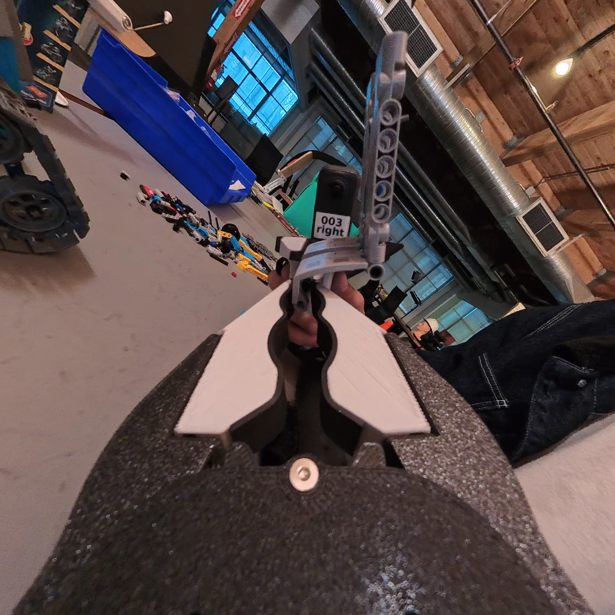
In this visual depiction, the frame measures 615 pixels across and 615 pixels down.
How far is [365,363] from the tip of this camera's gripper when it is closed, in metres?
0.08

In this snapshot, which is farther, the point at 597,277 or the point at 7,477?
the point at 597,277

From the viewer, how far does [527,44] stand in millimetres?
2561

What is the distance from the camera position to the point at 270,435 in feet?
0.24

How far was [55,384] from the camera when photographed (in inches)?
5.16

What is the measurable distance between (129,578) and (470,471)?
0.212 feet

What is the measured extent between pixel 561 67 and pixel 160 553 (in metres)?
3.91

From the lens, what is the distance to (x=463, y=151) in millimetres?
3172

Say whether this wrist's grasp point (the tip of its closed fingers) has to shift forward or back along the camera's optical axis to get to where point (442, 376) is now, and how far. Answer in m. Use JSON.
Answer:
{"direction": "forward", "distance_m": 0.242}

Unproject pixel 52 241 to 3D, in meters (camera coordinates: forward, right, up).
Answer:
(0.179, -0.177, 0.046)

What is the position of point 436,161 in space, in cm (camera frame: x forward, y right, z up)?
(446.2, 223.5, 251.7)

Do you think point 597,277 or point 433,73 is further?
point 597,277

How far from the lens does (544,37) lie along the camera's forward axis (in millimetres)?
2418

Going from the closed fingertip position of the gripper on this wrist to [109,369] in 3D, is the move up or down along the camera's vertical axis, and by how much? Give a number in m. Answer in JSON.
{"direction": "down", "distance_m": 0.052}

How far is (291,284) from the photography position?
12.6 centimetres

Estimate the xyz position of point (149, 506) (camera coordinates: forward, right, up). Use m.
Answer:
(0.047, -0.029, -0.036)

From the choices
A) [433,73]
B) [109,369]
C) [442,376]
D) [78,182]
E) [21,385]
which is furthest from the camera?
[433,73]

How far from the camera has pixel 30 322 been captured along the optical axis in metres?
0.14

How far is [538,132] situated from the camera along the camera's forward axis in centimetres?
312.5

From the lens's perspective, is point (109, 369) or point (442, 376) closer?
point (109, 369)

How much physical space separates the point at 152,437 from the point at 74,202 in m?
0.18

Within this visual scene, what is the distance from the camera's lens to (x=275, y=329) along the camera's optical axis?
3.84 inches

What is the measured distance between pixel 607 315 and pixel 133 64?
30.91 inches

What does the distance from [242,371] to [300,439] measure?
170 mm

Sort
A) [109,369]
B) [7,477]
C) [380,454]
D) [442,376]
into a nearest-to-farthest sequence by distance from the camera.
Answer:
[380,454] → [7,477] → [109,369] → [442,376]

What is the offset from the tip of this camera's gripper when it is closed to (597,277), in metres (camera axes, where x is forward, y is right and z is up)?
(3.680, 4.308, 0.430)

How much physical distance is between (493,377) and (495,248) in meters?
5.65
